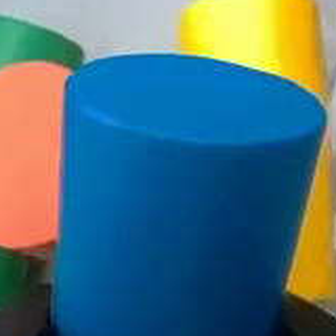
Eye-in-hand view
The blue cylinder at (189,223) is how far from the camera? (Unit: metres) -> 0.075 metres
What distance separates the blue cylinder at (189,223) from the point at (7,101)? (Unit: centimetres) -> 4.3 centimetres
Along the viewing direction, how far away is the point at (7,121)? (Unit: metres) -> 0.104 metres
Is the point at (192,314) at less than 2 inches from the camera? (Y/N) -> N
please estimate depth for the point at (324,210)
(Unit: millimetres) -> 126 millimetres
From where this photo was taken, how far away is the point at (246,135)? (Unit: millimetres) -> 75 millimetres
